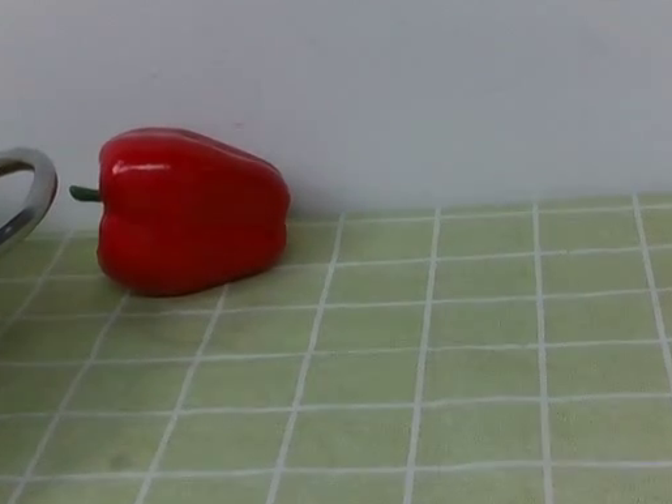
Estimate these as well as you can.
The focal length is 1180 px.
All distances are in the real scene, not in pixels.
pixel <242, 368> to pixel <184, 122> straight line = 6.2 in
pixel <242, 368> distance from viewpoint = 19.1 in
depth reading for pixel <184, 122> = 23.3 in
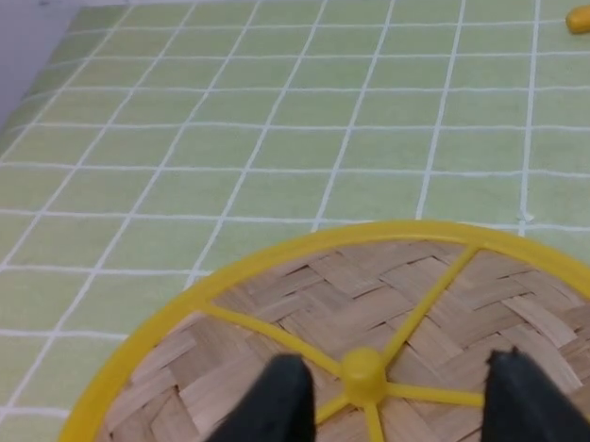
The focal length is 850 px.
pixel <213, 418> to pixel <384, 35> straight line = 11.3 in
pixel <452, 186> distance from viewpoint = 15.0 in
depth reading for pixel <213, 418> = 11.4 in
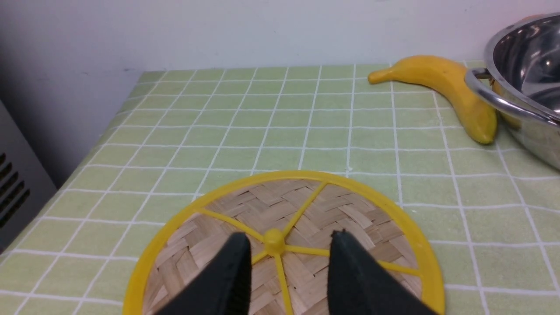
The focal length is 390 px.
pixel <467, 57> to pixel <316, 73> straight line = 7.6 in
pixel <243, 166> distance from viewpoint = 15.1 in
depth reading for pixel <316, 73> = 20.6 in
